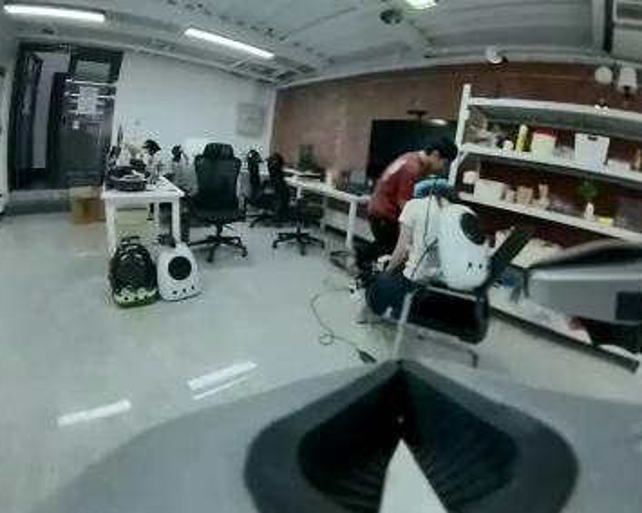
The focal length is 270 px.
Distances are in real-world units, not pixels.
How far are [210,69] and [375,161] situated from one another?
3724 millimetres

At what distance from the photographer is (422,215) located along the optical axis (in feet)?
4.173

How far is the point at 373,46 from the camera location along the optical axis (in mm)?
2982

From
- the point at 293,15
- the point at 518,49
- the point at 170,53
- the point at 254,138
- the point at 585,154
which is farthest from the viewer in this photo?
the point at 254,138

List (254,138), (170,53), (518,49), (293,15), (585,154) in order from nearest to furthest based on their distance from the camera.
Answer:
(585,154), (518,49), (293,15), (170,53), (254,138)

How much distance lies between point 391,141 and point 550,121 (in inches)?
63.98

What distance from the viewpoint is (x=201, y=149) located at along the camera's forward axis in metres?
3.607

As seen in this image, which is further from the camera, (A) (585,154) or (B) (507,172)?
(B) (507,172)

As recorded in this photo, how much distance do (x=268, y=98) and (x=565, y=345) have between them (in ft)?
19.859

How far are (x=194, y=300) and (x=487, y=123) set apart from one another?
2997mm

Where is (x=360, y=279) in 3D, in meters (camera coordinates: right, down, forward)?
(0.353, 0.208, 2.460)

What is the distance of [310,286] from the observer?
2456 mm

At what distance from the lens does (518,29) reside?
169.4 cm

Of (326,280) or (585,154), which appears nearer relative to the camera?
(585,154)

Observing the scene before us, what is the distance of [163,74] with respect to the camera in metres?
3.877

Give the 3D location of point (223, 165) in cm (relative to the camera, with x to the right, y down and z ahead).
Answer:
(-110.8, -98.3, 295.3)

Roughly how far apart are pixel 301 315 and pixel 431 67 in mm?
3042

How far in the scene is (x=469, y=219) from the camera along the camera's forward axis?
1053 mm

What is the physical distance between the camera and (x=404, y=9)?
2.014m

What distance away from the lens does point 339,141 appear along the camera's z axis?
12.791 ft

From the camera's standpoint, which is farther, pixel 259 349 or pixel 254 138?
pixel 254 138

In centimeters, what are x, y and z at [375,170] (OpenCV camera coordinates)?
(59.9, -98.5, 297.7)

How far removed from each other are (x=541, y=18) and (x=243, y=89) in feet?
16.150
